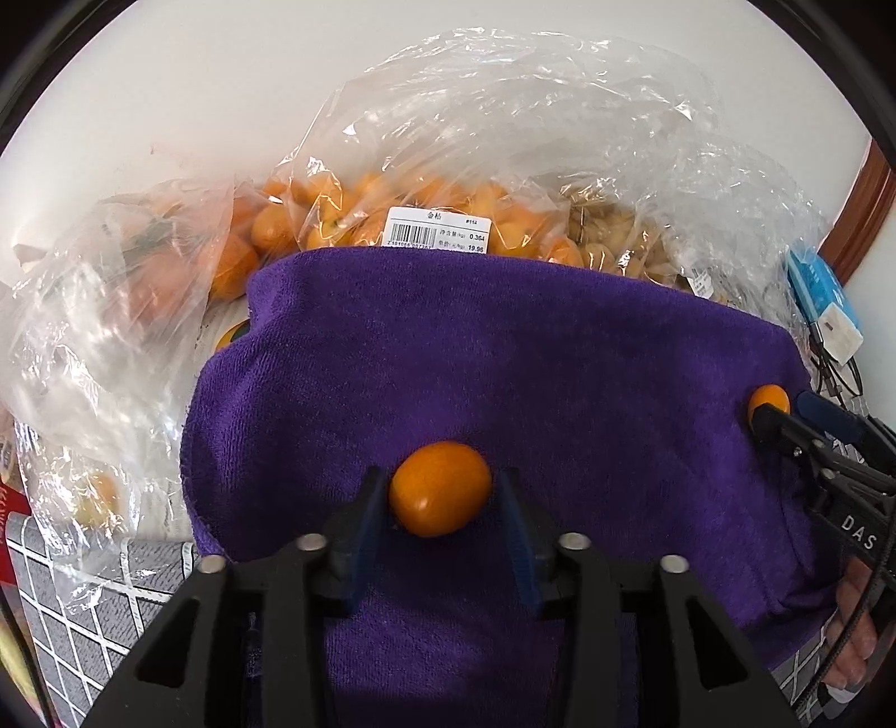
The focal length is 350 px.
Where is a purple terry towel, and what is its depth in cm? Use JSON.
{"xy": [611, 387], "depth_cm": 15.5}
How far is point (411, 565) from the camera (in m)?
0.113
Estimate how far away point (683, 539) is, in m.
0.118
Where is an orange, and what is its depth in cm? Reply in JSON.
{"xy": [440, 489], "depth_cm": 10.1}
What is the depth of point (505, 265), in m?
0.150
